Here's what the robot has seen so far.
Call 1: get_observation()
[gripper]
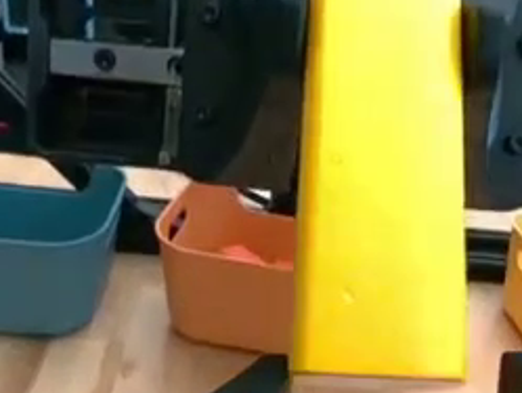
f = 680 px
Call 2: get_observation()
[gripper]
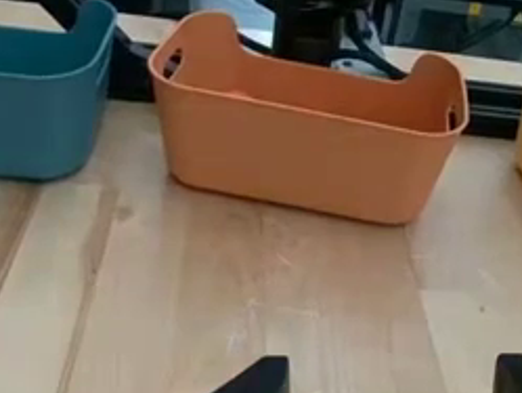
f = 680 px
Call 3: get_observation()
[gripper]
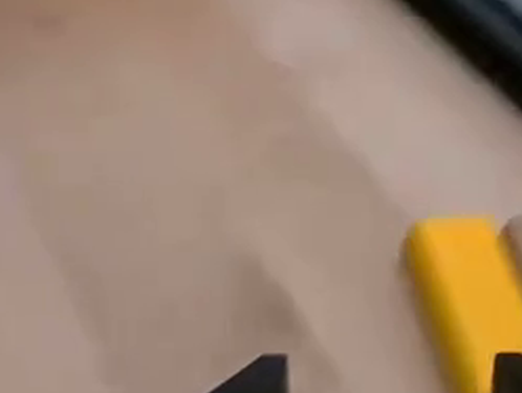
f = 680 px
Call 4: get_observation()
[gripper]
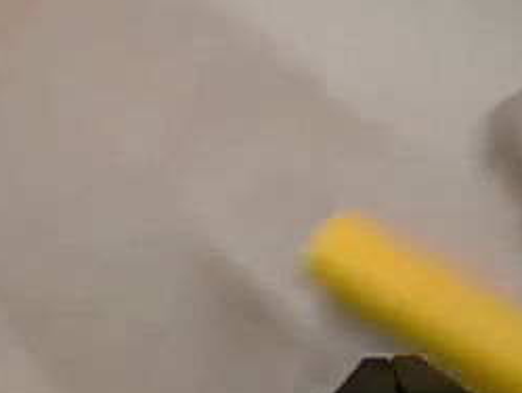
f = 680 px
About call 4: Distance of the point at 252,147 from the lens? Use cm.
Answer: 17.1
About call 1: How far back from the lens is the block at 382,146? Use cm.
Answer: 11.4
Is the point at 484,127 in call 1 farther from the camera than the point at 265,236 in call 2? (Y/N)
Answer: N
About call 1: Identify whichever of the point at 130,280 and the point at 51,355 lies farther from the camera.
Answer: point at 130,280
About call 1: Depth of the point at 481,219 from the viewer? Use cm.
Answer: 71.4
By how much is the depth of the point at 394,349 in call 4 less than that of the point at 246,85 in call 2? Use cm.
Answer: 40.1
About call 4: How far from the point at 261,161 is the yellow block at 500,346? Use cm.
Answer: 7.4
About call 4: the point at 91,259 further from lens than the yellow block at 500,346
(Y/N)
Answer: Y
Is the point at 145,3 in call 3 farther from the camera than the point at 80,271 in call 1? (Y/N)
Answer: N
